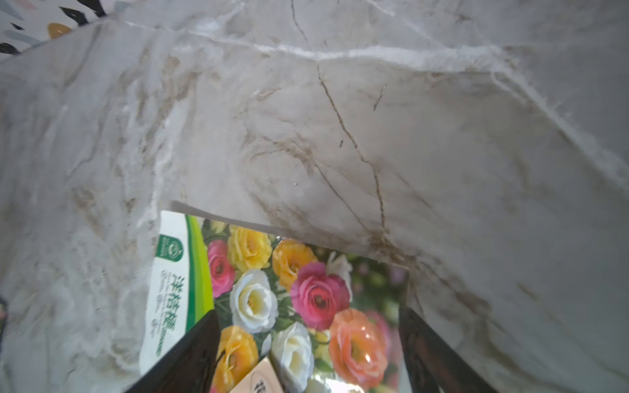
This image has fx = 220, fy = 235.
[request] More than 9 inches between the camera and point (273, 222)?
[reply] No.
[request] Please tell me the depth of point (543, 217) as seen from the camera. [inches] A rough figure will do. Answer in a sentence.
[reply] Along the camera's viewing axis, point (543, 217) is 4 inches out.
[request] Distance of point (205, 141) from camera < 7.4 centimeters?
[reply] No.
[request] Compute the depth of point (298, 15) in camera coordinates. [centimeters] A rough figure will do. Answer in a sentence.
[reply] Point (298, 15) is at a depth of 15 centimeters.
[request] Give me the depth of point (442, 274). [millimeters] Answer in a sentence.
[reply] Point (442, 274) is at a depth of 104 millimeters.
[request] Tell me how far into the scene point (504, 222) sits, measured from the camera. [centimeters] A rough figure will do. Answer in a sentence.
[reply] Looking through the camera, point (504, 222) is about 10 centimeters away.
